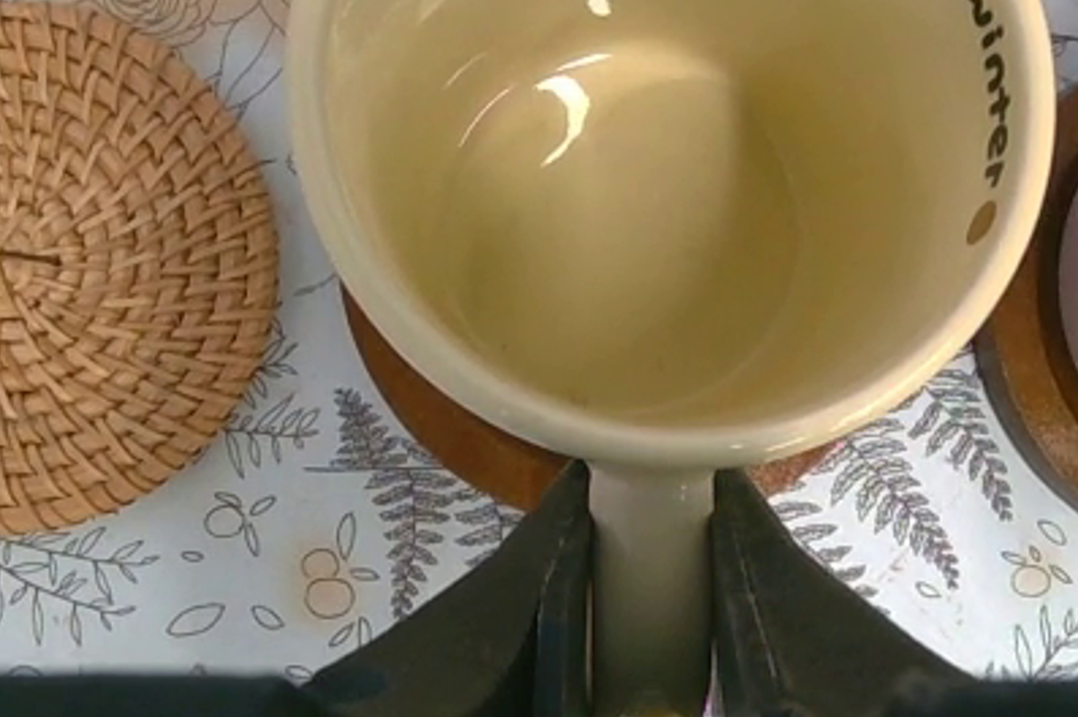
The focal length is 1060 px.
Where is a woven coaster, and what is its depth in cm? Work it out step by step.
Location: (39, 245)
Endpoints: (39, 4), (39, 528)
Apparent size = 528 - 4 = 524 px
True size ~ 9.6 cm
Depth = focal length * true size / apparent size = 1060 * 9.6 / 524 = 19.4 cm
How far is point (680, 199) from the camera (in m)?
0.160
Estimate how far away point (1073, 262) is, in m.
0.202
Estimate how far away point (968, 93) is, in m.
0.122
